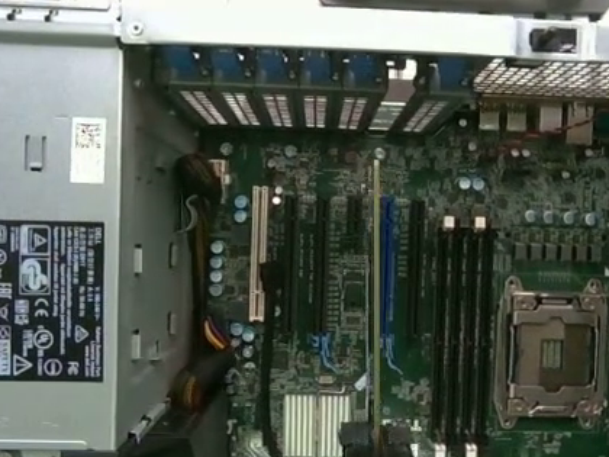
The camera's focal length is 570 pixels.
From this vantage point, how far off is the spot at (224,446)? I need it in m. I'd estimate 0.345 m.
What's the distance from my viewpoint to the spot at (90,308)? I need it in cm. The camera is 23.4 cm from the spot at (90,308).
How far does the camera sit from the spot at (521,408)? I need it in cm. About 36.7 cm from the camera.
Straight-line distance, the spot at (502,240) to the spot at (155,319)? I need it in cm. Approximately 22.6 cm.
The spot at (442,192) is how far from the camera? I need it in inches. I'd say 14.8 in.
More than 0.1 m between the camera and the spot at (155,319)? Yes.
